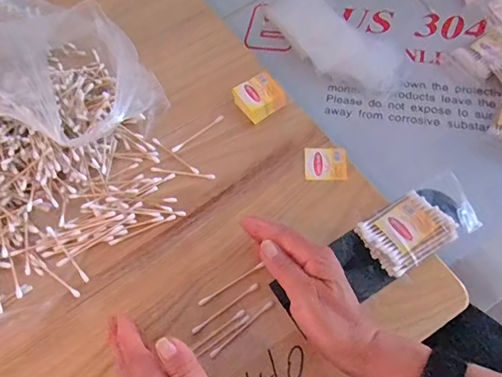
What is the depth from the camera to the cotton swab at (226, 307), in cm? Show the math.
Edges: (191, 333), (258, 284)
True size across the view ~ 7.6 cm
Size in pixels = sqrt((258 - 191)**2 + (333 - 284)**2) = 83 px
Focal length ~ 410 px
Distance = focal length * true size / size in pixels = 410 * 7.6 / 83 = 37.5 cm
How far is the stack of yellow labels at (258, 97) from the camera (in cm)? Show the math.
Edges: (240, 110), (278, 84)
True size across the view ~ 5.3 cm
Size in pixels = sqrt((278 - 240)**2 + (110 - 84)**2) = 46 px
Distance = focal length * true size / size in pixels = 410 * 5.3 / 46 = 47.2 cm
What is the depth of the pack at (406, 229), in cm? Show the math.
Edges: (372, 257), (442, 210)
True size across the view ~ 8.0 cm
Size in pixels = sqrt((442 - 372)**2 + (257 - 210)**2) = 84 px
Distance = focal length * true size / size in pixels = 410 * 8.0 / 84 = 39.0 cm
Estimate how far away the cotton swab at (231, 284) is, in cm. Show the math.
Edges: (198, 305), (263, 263)
True size across the view ~ 7.3 cm
Size in pixels = sqrt((263 - 198)**2 + (305 - 263)**2) = 77 px
Distance = focal length * true size / size in pixels = 410 * 7.3 / 77 = 38.9 cm
